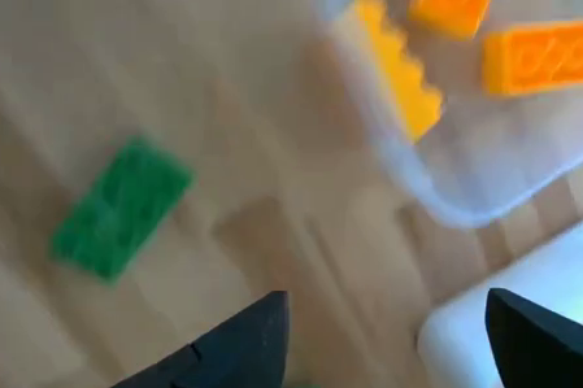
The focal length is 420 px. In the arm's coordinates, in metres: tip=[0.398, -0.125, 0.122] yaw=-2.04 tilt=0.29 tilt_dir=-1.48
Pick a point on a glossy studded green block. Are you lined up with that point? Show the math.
Glossy studded green block: at (138, 190)
Spot straight below the gripper: (311, 221)
Gap right in the picture ~ -0.081 m
Gap up in the picture ~ 0.021 m
Picture right, in the arm's axes = (cos(yaw), sin(yaw)) = (cos(-2.04), sin(-2.04)) = (-0.452, -0.892)
Picture up, in the arm's axes = (-sin(yaw), cos(yaw)) = (0.892, -0.452)
Move = gap right * picture right + gap up * picture up = -0.081 * (-0.452, -0.892) + 0.021 * (0.892, -0.452) = (0.055, 0.063) m
New position = tip + move = (0.398, -0.125) + (0.055, 0.063) = (0.453, -0.062) m
Distance to move = sqrt(0.055**2 + 0.063**2) = 0.084 m
Lined up (within 0.02 m)? 0.084 >= 0.02, so no
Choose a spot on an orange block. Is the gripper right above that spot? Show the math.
Orange block: at (544, 56)
Spot straight below the gripper: (311, 221)
Gap right in the picture ~ 0.121 m
Gap up in the picture ~ 0.088 m
Picture right, in the arm's axes = (cos(yaw), sin(yaw)) = (cos(-2.04), sin(-2.04)) = (-0.452, -0.892)
Picture up, in the arm's axes = (-sin(yaw), cos(yaw)) = (0.892, -0.452)
Move = gap right * picture right + gap up * picture up = 0.121 * (-0.452, -0.892) + 0.088 * (0.892, -0.452) = (0.024, -0.148) m
New position = tip + move = (0.398, -0.125) + (0.024, -0.148) = (0.422, -0.273) m
Distance to move = sqrt(0.024**2 + (-0.148)**2) = 0.150 m
Lined up (within 0.02 m)? 0.150 >= 0.02, so no
